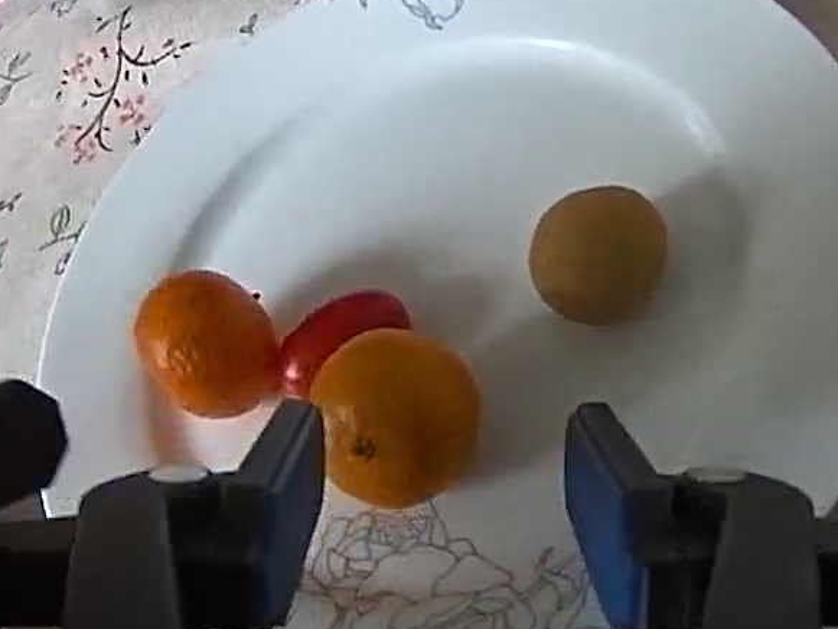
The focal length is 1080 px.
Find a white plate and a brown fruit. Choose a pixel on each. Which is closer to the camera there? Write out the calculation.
White plate: pixel (737, 69), depth: about 23.7 cm
Brown fruit: pixel (596, 254), depth: about 20.9 cm
Comparison: 20.9 < 23.7
Answer: brown fruit
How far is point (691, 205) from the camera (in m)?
0.228
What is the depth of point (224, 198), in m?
0.281
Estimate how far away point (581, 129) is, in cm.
25.2
